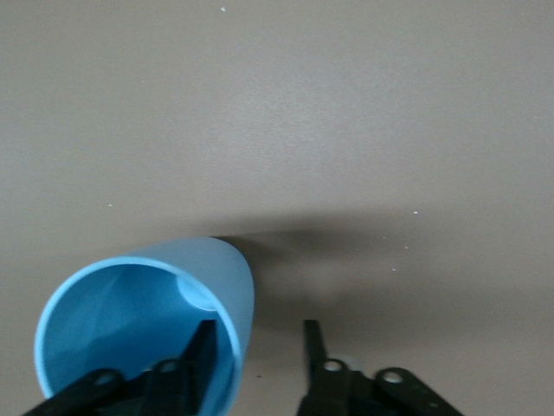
is the camera less than 40 cm away from point (x=7, y=269)
Return a boolean.
true

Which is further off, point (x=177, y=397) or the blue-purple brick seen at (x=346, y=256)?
This image doesn't seem to have a blue-purple brick in it.

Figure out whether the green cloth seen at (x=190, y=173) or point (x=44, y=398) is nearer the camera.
The camera can't see the green cloth from here.

